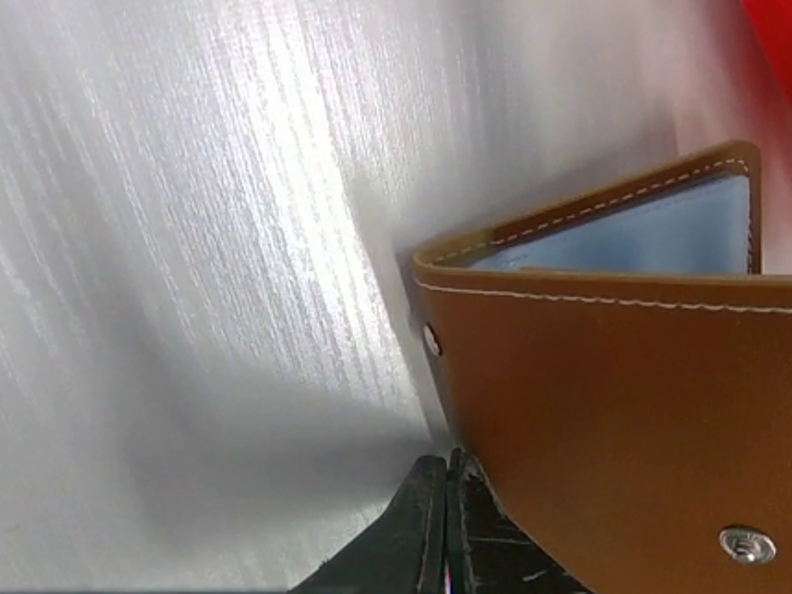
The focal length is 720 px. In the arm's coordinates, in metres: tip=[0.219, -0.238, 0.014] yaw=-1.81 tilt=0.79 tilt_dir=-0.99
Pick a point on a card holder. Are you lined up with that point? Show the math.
Card holder: at (711, 434)
Going straight down, the gripper lands at: (439, 466)
Offset right in the image: about 0.011 m
Offset up in the image: about 0.024 m
Image right, in the arm's axes = (cos(yaw), sin(yaw)) = (cos(-1.81), sin(-1.81)) = (-0.237, -0.972)
Image up, in the arm's axes = (-sin(yaw), cos(yaw)) = (0.972, -0.237)
Move = offset right * image right + offset up * image up = 0.011 * (-0.237, -0.972) + 0.024 * (0.972, -0.237) = (0.021, -0.016) m
Target = tip + move = (0.219, -0.238) + (0.021, -0.016) = (0.240, -0.254) m
Length of the move = sqrt(0.021^2 + (-0.016)^2) = 0.026 m
Lined up (within 0.02 m)? 0.026 >= 0.02, so no
